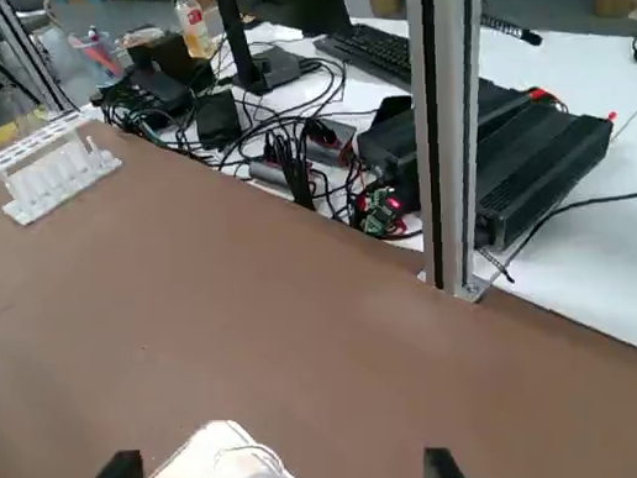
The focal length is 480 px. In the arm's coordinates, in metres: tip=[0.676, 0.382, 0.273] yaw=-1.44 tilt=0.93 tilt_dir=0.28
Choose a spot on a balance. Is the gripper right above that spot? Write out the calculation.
Balance: at (191, 461)
Spot straight below the gripper: below the picture
Gap right in the picture ≈ -0.149 m
Gap up in the picture ≈ 0.117 m
Picture right, in the arm's axes = (cos(yaw), sin(yaw)) = (cos(-1.44), sin(-1.44)) = (0.130, -0.991)
Picture up, in the arm's axes = (-sin(yaw), cos(yaw)) = (0.991, 0.130)
Move = gap right · picture right + gap up · picture up = -0.149 · (0.130, -0.991) + 0.117 · (0.991, 0.130) = (0.097, 0.163) m
Goal = tip + move = (0.676, 0.382) + (0.097, 0.163) = (0.773, 0.545) m
Length of the move = √(0.097² + 0.163²) = 0.190 m
Lined up (within 0.02 m)? 0.190 ≥ 0.02, so no
